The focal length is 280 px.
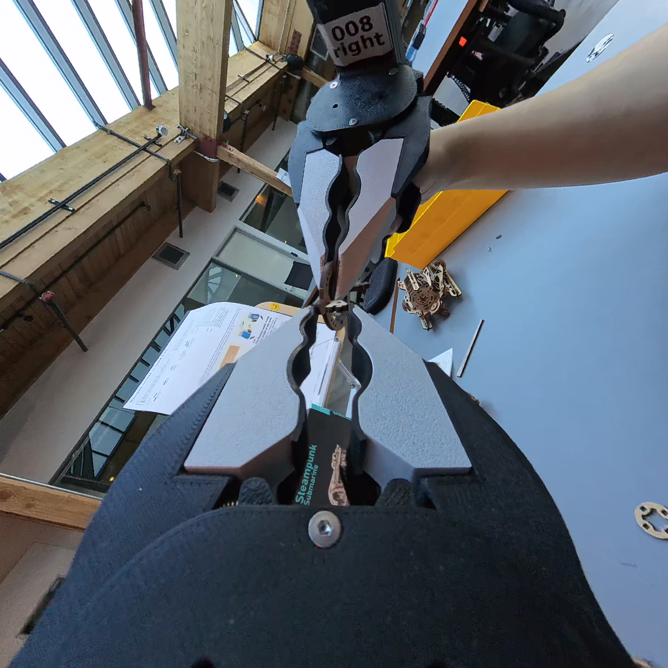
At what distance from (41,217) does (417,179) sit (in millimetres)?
4057

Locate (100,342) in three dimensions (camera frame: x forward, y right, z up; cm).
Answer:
(371.7, -310.3, -11.3)

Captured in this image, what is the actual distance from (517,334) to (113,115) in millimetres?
5974

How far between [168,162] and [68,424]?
355.8 centimetres

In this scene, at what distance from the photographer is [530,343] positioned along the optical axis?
34.4 centimetres

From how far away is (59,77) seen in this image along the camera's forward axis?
340.6 centimetres

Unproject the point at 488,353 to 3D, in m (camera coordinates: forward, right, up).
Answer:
(0.398, 0.220, -0.027)

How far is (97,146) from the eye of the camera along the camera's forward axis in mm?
3555

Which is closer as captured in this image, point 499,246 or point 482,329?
point 482,329

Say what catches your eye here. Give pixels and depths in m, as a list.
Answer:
- round perforated wooden disc (327, 280): 0.154 m

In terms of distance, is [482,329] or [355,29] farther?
[482,329]

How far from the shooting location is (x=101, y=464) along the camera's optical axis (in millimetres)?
3417

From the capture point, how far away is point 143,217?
14.434 feet

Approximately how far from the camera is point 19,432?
119.95 inches

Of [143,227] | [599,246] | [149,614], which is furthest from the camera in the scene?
[143,227]

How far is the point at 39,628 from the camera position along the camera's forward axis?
43 millimetres

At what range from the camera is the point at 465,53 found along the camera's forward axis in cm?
150.1

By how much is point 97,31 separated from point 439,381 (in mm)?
6120
